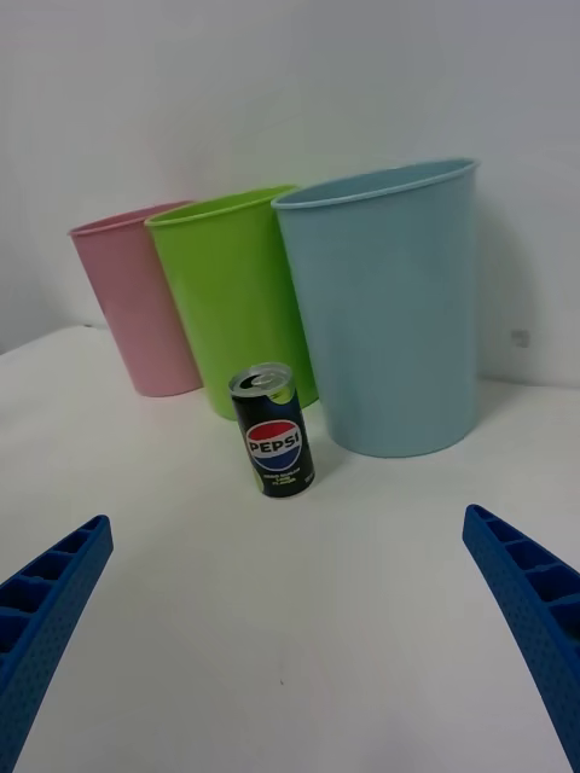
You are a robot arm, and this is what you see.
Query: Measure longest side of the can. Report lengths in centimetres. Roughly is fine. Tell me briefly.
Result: around 11 centimeters
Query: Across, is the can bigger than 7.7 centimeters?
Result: No
